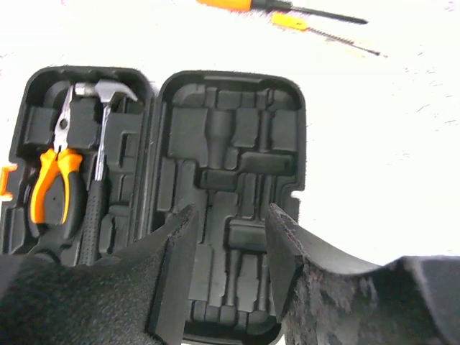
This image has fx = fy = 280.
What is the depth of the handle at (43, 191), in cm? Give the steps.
Physical span ≈ 7.9 cm
Opposite edges: (36, 222), (53, 149)
Span in pixels = √((53 − 36)² + (222 − 149)²) = 75 px
Distance from the camera = focal length × physical span ÷ span in pixels = 280 × 7.9 ÷ 75 = 29.5 cm
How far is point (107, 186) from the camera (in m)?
0.29
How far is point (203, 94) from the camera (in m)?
0.29
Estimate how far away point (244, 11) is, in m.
0.31
